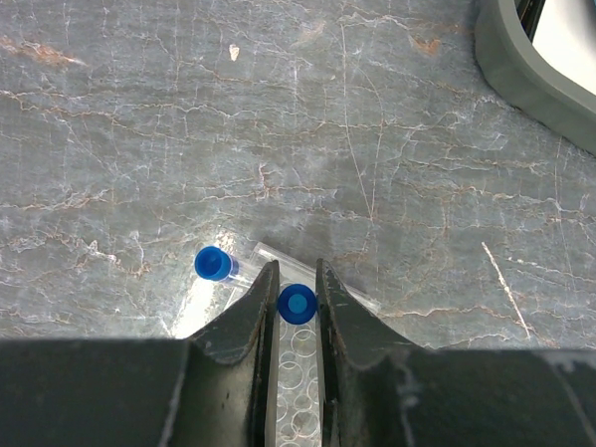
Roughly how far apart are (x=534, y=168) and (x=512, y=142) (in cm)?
2.2

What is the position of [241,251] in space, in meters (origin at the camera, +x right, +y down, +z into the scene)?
(-0.035, 0.017, 0.241)

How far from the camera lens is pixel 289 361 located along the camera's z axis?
23.6 cm

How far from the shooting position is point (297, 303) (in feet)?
0.404

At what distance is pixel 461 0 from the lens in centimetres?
25.7

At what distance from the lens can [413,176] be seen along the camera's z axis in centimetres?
24.9

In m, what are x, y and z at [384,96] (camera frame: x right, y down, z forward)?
(0.056, -0.082, 0.251)

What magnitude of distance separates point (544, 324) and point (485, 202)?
8.8 centimetres

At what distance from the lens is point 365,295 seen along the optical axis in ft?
0.798

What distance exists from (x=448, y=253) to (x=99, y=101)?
238mm

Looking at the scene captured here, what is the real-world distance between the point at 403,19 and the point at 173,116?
162 mm

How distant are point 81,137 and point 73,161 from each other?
0.051 ft

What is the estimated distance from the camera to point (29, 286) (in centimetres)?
23.3

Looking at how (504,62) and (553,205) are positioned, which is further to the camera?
(553,205)

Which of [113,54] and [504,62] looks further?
[113,54]

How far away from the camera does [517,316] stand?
24.7 cm

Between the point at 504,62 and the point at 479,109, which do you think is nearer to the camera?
the point at 504,62

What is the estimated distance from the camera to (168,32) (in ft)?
0.805

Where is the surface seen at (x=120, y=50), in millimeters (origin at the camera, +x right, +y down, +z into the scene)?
(-111, -108, 243)

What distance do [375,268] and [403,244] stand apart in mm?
23

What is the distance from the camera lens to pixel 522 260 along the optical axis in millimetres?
250
